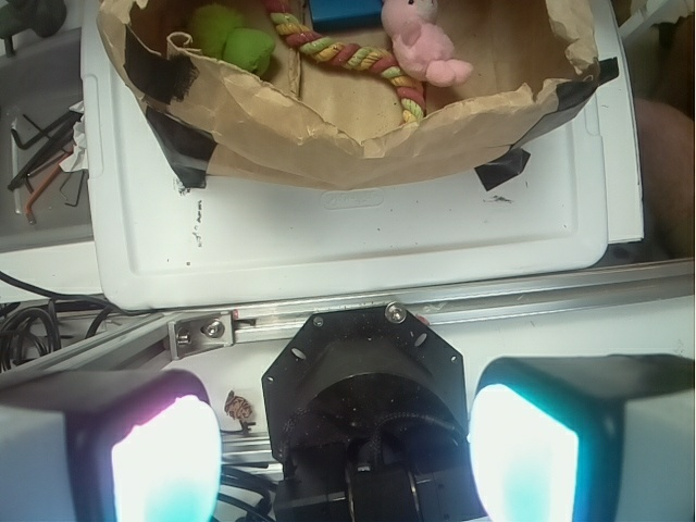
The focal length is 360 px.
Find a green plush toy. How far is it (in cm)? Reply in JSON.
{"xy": [215, 29], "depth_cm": 24.5}
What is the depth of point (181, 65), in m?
0.152
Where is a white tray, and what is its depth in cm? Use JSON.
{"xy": [237, 239], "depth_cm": 29.7}
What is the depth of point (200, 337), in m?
0.298
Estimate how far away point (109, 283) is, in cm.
30.3
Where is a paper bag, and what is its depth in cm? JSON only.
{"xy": [211, 108], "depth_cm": 16.1}
